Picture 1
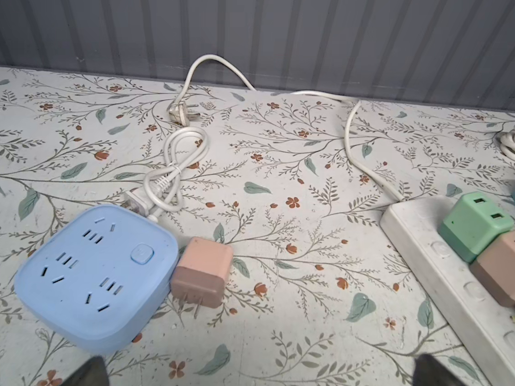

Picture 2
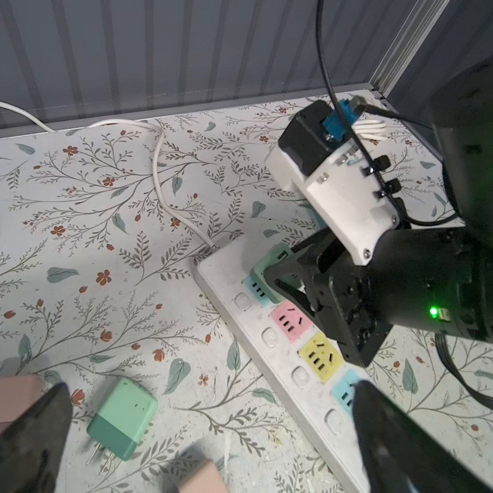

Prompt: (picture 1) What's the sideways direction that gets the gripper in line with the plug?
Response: Right.

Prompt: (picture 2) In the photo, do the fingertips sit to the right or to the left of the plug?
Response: Right.

